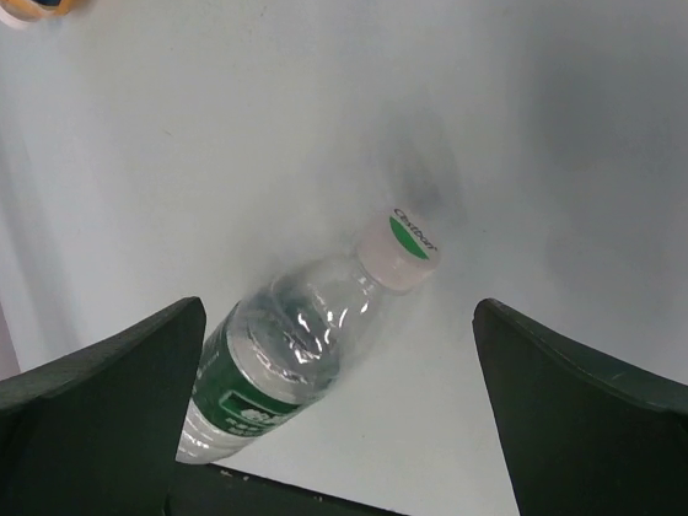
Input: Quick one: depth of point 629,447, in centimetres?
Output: 6.9cm
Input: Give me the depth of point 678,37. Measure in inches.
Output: 5.8in
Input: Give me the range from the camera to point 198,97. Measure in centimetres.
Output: 29.7cm
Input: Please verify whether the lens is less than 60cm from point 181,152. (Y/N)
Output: Y
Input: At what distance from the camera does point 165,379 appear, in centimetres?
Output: 11.9cm
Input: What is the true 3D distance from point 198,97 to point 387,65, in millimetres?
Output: 141mm
